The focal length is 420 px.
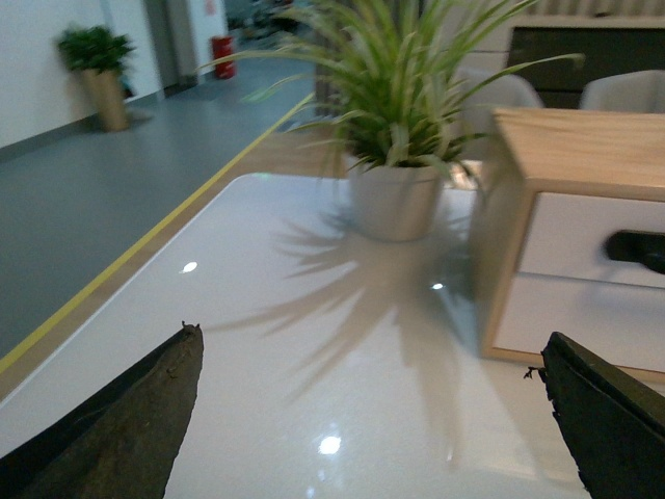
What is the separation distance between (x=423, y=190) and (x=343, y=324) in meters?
0.240

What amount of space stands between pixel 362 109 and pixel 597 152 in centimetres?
31.1

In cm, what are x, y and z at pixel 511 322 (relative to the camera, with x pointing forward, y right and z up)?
(41.8, 18.2, -6.8)

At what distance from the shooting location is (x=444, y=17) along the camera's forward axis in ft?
1.845

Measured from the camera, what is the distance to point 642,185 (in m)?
0.327

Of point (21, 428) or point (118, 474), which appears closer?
point (118, 474)

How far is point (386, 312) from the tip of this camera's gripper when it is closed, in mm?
439

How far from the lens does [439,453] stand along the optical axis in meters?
0.369

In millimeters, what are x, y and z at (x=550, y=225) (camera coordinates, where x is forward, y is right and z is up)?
(354, 187, 26)

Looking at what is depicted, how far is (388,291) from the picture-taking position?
0.570m

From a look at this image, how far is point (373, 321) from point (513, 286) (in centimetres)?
18.2

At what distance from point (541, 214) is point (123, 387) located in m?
0.356

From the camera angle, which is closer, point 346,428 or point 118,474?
point 118,474

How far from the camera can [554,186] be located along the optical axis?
34.1 centimetres

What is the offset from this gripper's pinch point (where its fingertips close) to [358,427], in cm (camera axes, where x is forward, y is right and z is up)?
(29.0, 1.7, -14.2)

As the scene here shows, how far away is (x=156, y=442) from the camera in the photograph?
7.9 centimetres

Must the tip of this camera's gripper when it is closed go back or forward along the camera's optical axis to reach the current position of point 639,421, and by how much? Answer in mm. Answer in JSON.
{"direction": "back", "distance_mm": 30}

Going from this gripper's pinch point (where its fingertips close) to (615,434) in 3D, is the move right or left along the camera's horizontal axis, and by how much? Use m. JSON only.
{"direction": "right", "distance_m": 0.044}

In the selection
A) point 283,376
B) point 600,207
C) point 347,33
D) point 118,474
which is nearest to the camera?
point 118,474

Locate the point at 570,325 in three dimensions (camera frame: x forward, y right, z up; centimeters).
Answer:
(40.4, 23.5, -6.9)

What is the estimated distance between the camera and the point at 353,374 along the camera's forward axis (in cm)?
44.6

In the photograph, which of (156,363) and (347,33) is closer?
(156,363)

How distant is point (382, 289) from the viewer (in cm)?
57.4

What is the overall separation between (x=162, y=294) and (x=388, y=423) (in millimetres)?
352

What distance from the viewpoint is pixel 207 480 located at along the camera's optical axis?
1.145 feet

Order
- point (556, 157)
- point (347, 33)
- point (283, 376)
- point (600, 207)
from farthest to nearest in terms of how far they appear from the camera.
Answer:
point (347, 33)
point (283, 376)
point (556, 157)
point (600, 207)

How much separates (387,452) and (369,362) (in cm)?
10.8
